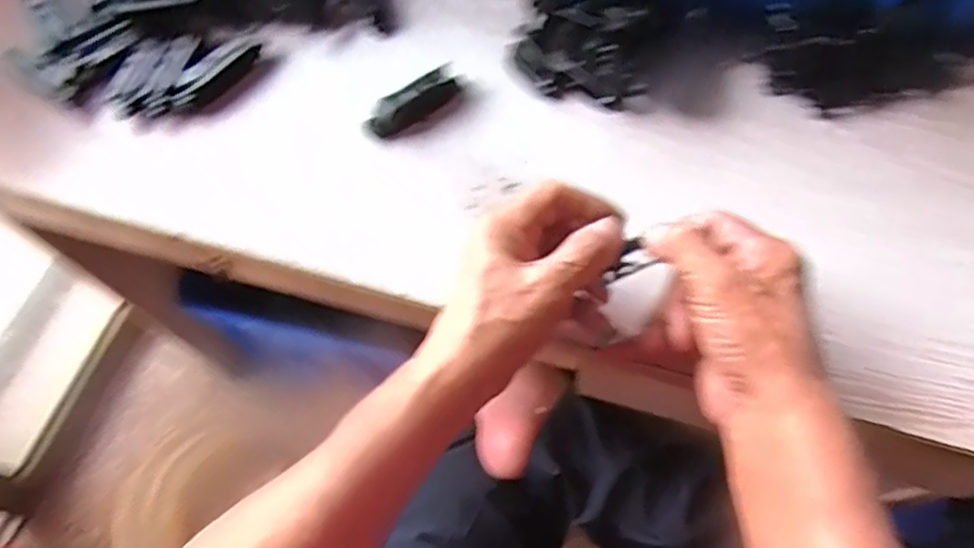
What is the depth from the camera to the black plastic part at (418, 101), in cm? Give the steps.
Opposite edges: (366, 128), (456, 78)
Real size across the view ≈ 7.4 cm
Apparent size = √((456 - 366)² + (128 - 78)²) = 103 px
Focal length ≈ 670 px
Depth = focal length × real size / apparent size = 670 × 7.4 / 103 = 48.1 cm
